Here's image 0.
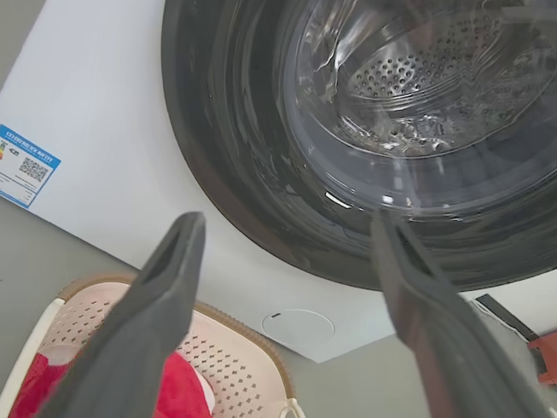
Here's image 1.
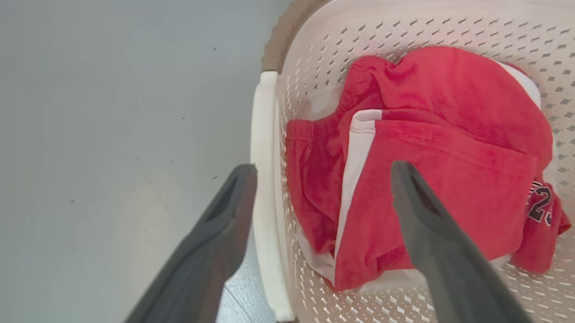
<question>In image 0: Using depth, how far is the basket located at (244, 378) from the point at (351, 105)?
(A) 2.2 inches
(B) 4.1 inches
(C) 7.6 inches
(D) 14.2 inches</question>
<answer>(D) 14.2 inches</answer>
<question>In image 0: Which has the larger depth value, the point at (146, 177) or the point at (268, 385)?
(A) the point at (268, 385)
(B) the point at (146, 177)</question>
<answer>(A) the point at (268, 385)</answer>
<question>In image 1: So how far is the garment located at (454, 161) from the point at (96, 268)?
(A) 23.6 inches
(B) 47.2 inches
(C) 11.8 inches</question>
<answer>(C) 11.8 inches</answer>
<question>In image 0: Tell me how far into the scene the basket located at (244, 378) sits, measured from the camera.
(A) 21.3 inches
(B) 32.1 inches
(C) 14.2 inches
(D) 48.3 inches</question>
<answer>(A) 21.3 inches</answer>
